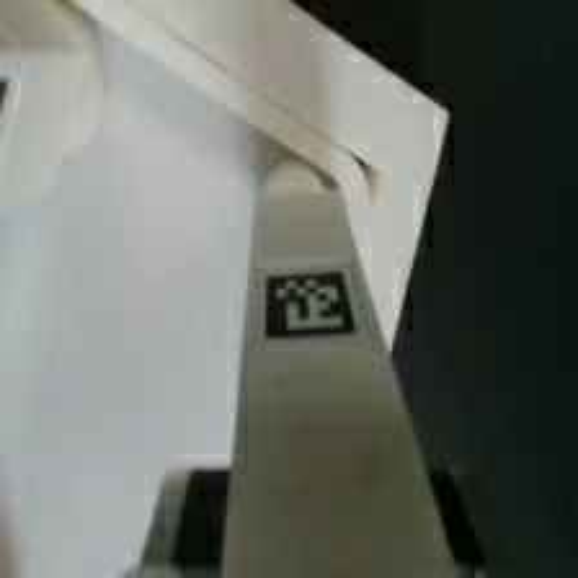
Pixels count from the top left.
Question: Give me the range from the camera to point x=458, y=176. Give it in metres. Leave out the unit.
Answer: 0.188

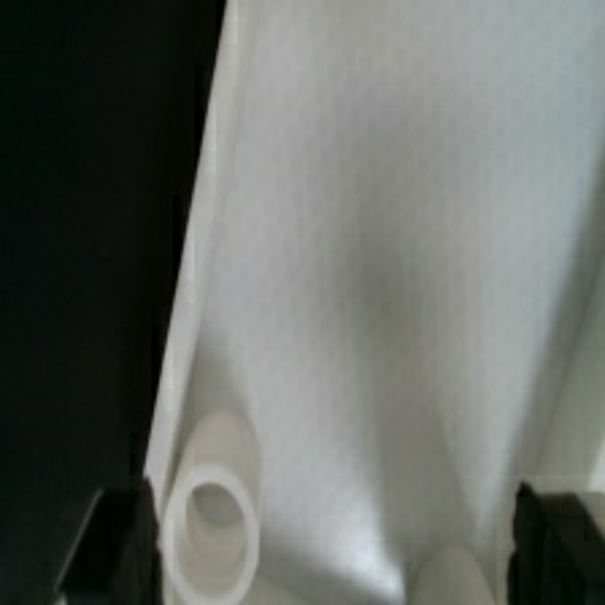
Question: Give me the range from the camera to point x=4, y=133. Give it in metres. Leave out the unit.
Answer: 0.153

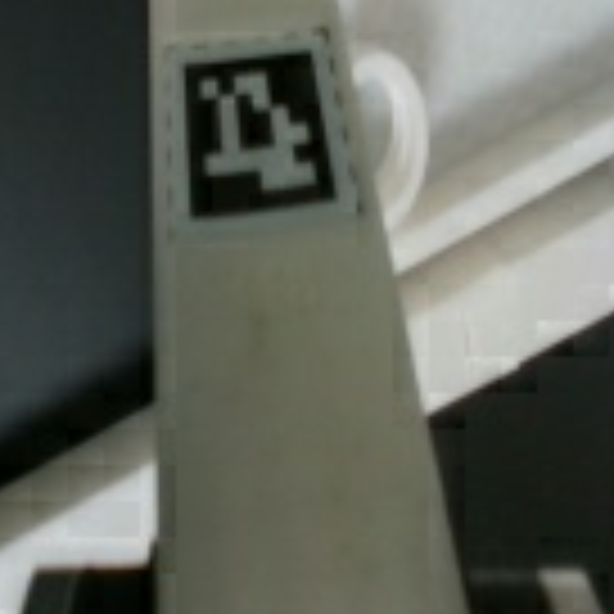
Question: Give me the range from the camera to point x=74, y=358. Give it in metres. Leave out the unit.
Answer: 0.246

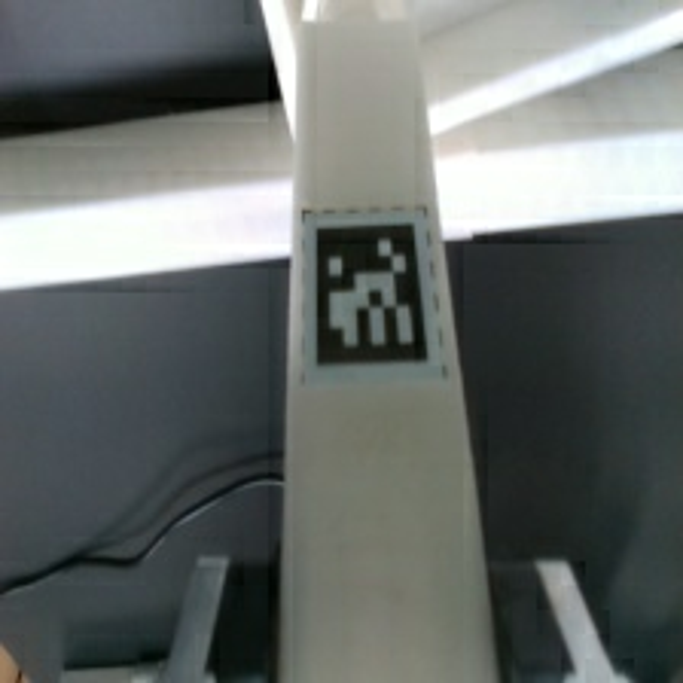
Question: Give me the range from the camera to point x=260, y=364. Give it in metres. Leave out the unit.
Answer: 0.254

